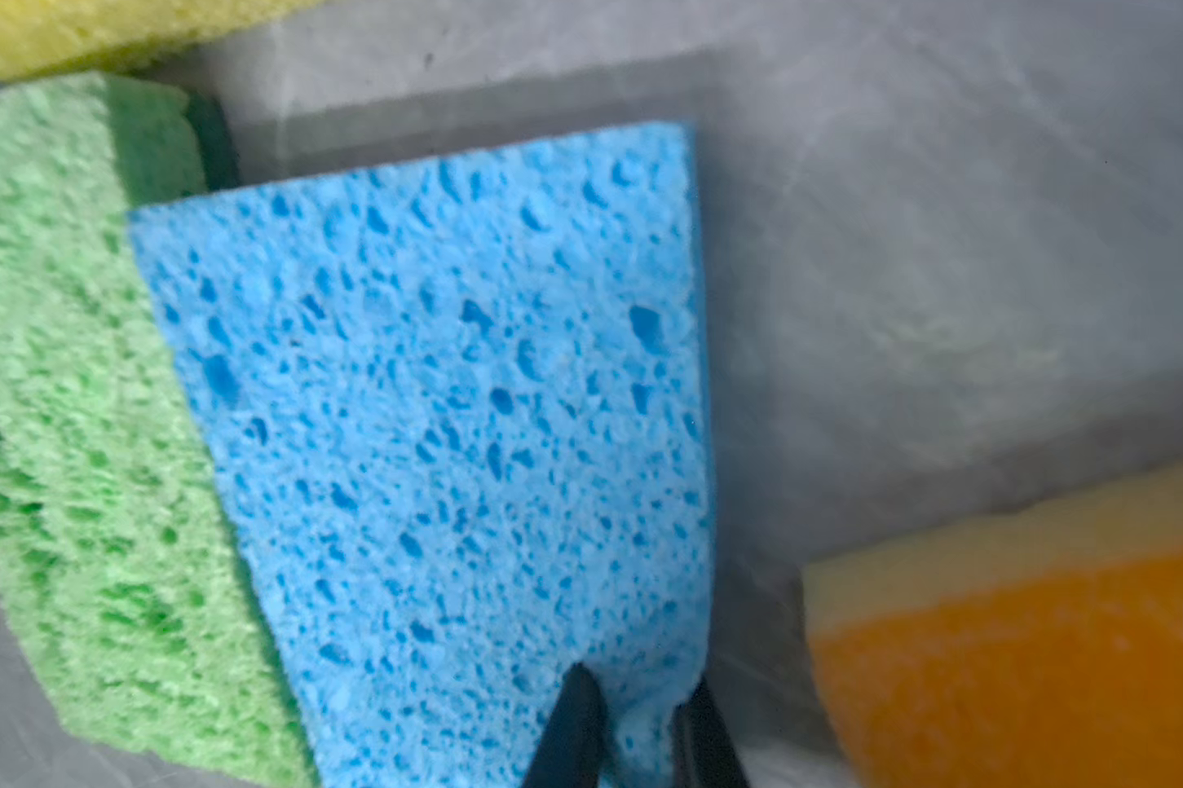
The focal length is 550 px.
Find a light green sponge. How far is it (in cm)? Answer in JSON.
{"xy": [39, 406], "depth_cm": 9.2}
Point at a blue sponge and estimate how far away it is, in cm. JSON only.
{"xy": [445, 406], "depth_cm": 7.3}
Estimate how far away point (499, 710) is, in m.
0.087
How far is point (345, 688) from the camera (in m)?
0.092
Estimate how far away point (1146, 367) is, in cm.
6.6
